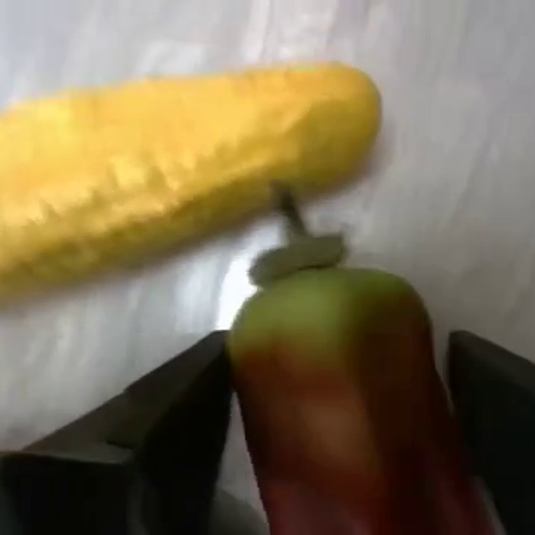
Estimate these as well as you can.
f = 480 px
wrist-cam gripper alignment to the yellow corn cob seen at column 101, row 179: 0.048m left; 0.041m up
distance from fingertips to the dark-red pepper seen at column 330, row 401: 0.025m
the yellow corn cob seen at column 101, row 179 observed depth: 0.093m
